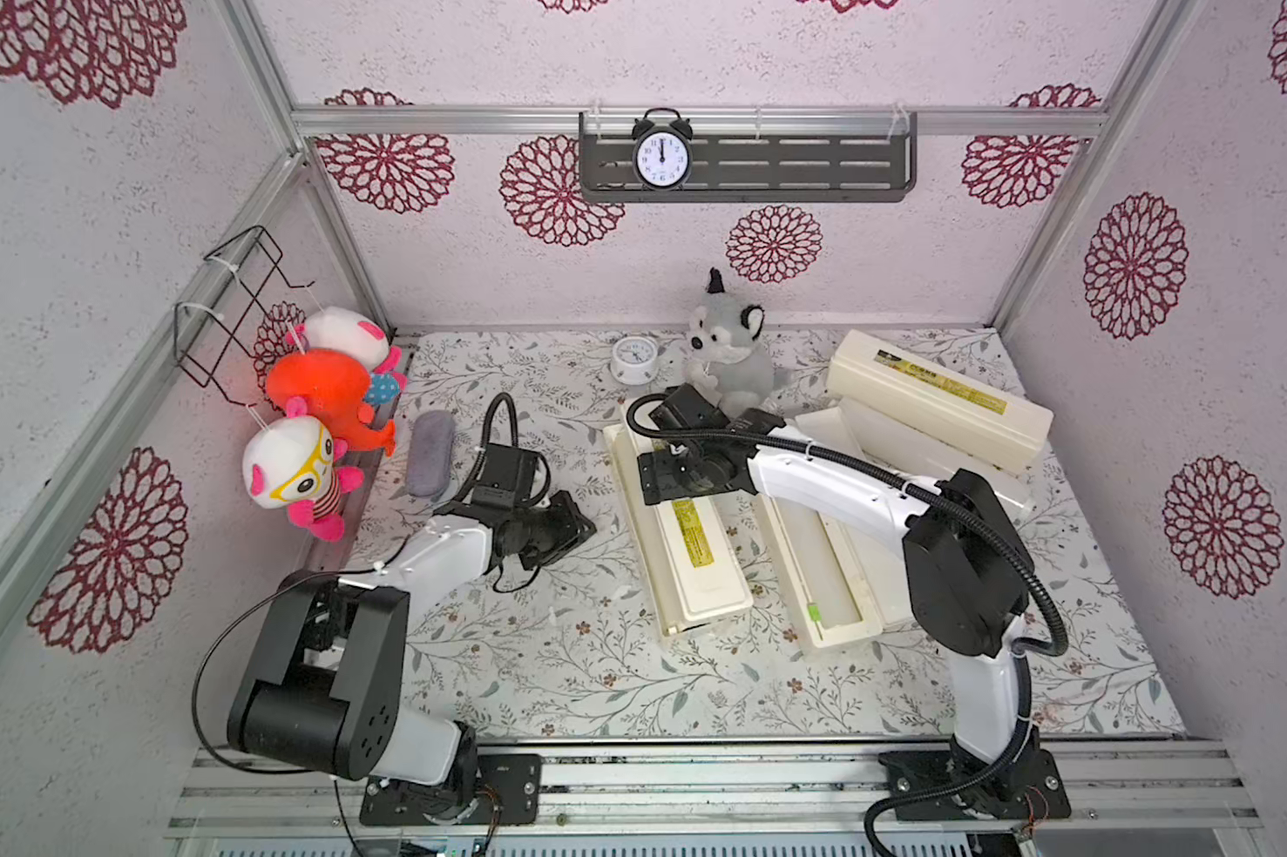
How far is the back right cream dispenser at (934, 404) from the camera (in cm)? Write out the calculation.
Edge pixels: (921, 437), (948, 370)
Real size ≈ 11.7 cm
Size in pixels = √((948 − 921)² + (437 − 370)²) = 72 px
Focal length ≈ 650 px
Distance = focal length × real size ÷ size in pixels = 650 × 11.7 ÷ 72 = 105.6 cm
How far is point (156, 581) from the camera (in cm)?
72.4
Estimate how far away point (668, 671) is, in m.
0.845
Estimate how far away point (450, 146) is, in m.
0.994
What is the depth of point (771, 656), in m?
0.862
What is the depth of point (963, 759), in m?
0.670
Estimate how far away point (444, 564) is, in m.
0.575
